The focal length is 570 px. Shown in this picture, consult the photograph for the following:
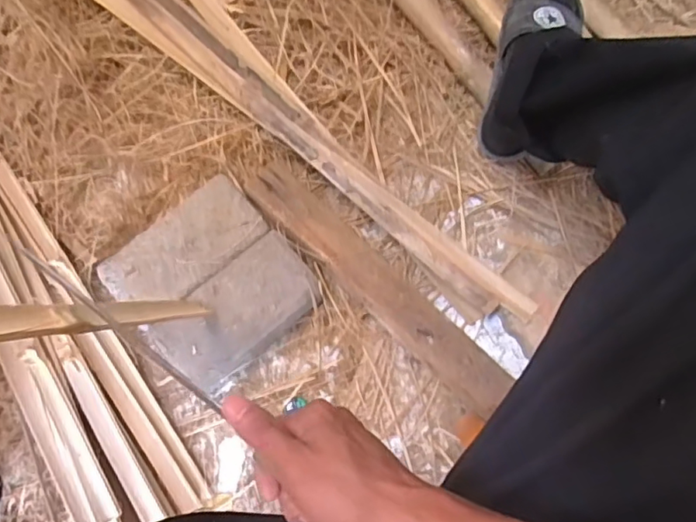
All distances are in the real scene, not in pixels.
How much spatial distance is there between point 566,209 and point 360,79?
0.34 m

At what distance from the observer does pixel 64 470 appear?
67.1 centimetres

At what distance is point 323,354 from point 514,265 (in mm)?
286

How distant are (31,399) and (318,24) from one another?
62.3 cm

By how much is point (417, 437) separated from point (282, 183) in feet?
1.23

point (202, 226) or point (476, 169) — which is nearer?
point (202, 226)

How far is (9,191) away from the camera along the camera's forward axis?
73.9cm

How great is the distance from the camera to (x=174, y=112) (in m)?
0.80

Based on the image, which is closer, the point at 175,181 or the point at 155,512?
the point at 155,512

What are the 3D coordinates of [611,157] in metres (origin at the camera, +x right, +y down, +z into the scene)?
(0.201, -0.080, 0.440)

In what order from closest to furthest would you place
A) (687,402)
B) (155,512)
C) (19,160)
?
(687,402)
(155,512)
(19,160)

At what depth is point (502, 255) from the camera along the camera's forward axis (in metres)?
0.79

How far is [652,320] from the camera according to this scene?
0.34 metres

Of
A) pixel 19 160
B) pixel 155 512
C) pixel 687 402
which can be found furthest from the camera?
pixel 19 160

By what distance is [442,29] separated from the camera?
814mm

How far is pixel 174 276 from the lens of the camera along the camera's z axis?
0.73m

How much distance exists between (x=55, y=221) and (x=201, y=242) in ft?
0.67

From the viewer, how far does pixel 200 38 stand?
0.77 m

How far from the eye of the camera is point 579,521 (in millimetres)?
351

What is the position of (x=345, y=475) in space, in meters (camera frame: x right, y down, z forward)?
(-0.001, 0.116, 0.307)

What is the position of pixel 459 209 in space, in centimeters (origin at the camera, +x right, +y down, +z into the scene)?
(15.6, -7.1, 79.8)

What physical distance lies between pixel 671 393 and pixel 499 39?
599 mm
